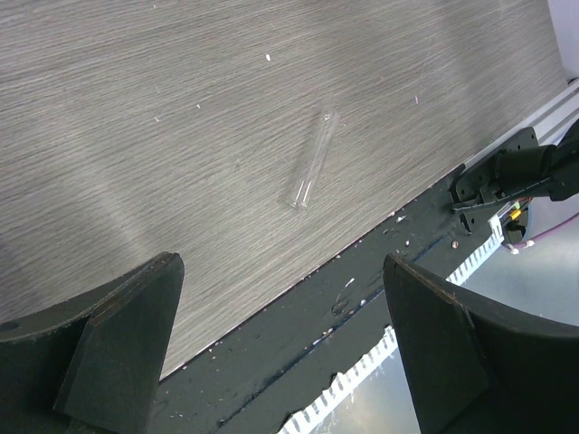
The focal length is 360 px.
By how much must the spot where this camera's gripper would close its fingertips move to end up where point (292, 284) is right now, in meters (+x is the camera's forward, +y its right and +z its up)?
(0.171, 0.005, -0.041)

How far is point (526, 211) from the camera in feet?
1.676

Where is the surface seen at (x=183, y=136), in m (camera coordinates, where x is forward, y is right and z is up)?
(0.274, -0.083, 0.063)

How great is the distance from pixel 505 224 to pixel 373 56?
0.299 meters

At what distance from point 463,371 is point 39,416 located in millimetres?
91

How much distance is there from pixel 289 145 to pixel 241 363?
0.193 m

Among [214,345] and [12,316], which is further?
[214,345]

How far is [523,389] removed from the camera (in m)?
0.064

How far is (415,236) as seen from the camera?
0.397 meters

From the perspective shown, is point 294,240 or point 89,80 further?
point 294,240

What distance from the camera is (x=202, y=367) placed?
27.9cm

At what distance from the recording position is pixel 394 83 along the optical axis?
38.4 centimetres

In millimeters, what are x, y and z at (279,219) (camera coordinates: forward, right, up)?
(314, -10, 0)

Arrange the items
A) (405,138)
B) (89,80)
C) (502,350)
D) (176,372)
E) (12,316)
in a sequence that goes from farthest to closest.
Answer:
(405,138) > (176,372) > (89,80) > (12,316) > (502,350)

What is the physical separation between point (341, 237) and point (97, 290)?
0.881 ft

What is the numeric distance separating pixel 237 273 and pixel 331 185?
123 mm

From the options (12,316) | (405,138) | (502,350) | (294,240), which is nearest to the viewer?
(502,350)

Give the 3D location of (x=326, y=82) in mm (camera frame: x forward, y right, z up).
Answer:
(340, 34, 131)

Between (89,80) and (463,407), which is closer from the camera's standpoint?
(463,407)

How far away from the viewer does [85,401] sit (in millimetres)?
78

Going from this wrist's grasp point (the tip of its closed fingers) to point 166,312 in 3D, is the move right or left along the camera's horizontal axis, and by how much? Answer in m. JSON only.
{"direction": "left", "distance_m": 0.042}

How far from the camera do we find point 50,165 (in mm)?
232

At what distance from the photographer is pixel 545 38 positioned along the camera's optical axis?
54.3cm

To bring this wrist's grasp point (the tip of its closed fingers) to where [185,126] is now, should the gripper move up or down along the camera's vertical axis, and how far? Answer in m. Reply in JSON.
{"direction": "up", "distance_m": 0.090}

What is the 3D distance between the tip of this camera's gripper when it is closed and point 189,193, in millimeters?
152

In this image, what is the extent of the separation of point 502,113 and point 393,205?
246mm

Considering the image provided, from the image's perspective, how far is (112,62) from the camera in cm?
25.0
